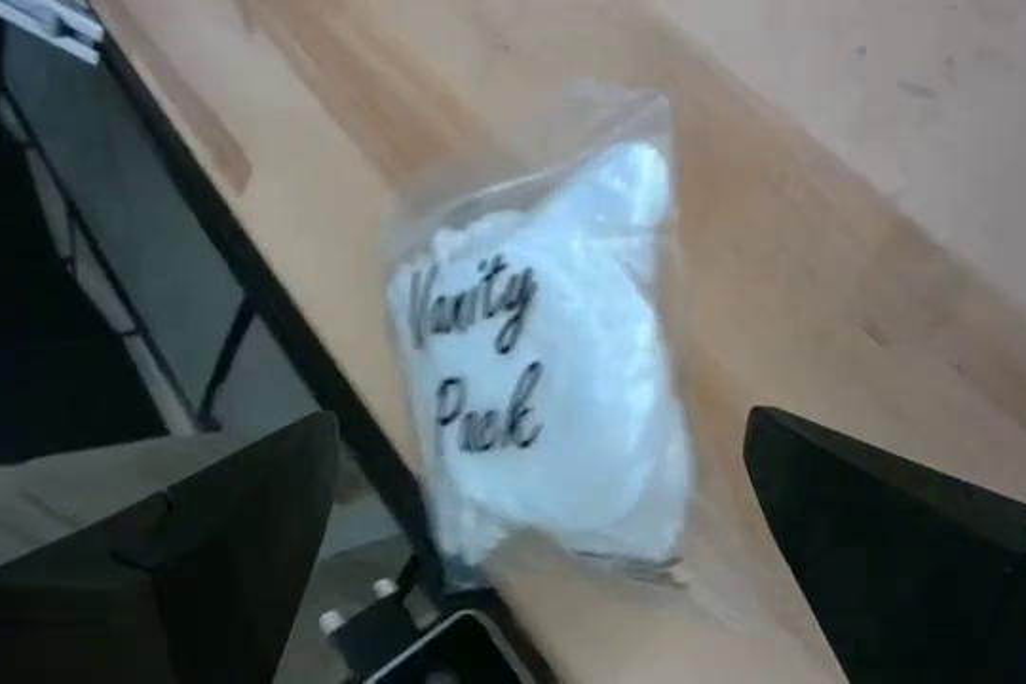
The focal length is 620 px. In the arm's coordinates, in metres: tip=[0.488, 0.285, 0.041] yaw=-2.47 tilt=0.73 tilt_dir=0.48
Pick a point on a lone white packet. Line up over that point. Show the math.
Lone white packet: pixel (550, 418)
Where the gripper would land: (596, 424)
Error right in the picture: about -0.010 m
Error up in the picture: about -0.001 m
Picture right, in the arm's axes = (cos(yaw), sin(yaw)) = (cos(-2.47), sin(-2.47)) = (-0.783, -0.622)
Picture up, in the arm's axes = (-sin(yaw), cos(yaw)) = (0.622, -0.783)
Move = error right * picture right + error up * picture up = -0.010 * (-0.783, -0.622) + (-0.001) * (0.622, -0.783) = (0.007, 0.007) m
Target = tip + move = (0.488, 0.285) + (0.007, 0.007) = (0.495, 0.292) m
Distance to move = sqrt(0.007^2 + 0.007^2) = 0.010 m
Lined up before moving (within 0.02 m)? 0.010 < 0.02, so yes
